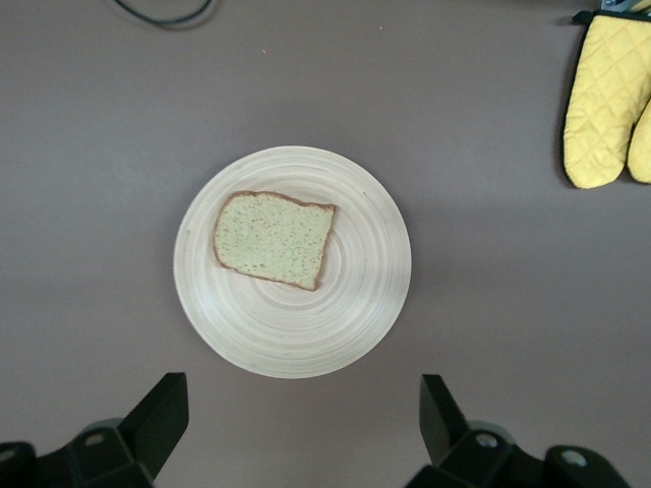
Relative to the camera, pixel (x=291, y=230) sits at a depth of 50.0 centimetres.
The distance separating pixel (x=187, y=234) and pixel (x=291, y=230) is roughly 12.8 centimetres.
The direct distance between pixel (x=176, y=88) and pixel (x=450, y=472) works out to 53.0 centimetres.
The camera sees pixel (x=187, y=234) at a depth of 48.7 centimetres.
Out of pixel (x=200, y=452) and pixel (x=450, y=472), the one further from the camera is pixel (x=200, y=452).
